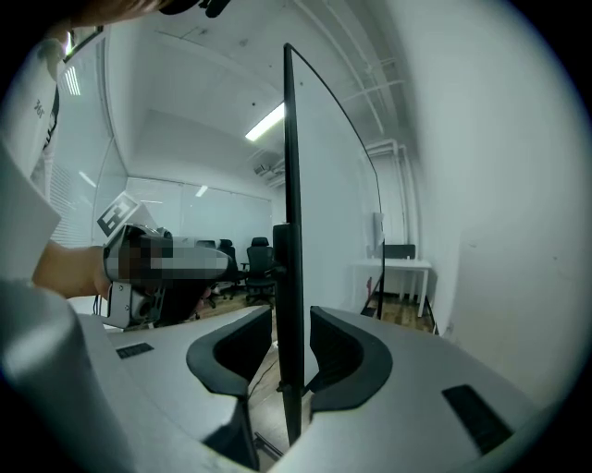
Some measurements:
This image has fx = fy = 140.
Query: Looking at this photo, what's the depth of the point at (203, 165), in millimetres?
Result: 2587 mm.
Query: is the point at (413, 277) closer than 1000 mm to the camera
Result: No.
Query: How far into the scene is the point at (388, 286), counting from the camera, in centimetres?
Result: 219.8 cm.
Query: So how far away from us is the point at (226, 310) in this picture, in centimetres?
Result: 189.8 cm.
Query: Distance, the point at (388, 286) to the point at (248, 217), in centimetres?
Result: 343.7 cm.
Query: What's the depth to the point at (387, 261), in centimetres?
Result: 198.7 cm.
